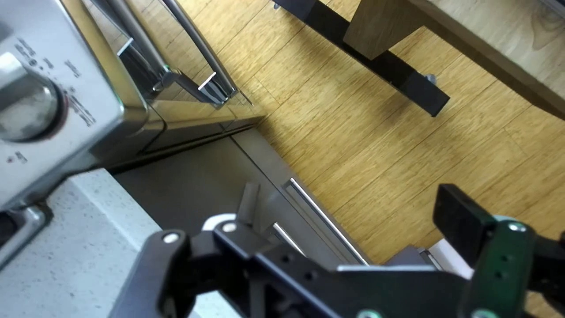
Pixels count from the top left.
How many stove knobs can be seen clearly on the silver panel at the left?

One knob can be seen clearly.

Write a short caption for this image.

Gripper's view of a kitchen floor and stove

If I'm looking through this camera, how far away is the surface at [345, 72]? Roughly is fine. Use a full sentence.

The camera is separated from the surface at [345, 72] by 110 cm.

Of the surface at [352, 129] and the point located at [326, 220], which lies nearer to the camera? Use a full sentence.

Weighing the surface at [352, 129] against the point located at [326, 220] for camera distance, the nearer is the point located at [326, 220].

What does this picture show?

It is a tilted view down into a kitchen, with part of a stove, grey cabinets with bar handles, a pale countertop and a wooden floor, and black gripper parts along the bottom edge.

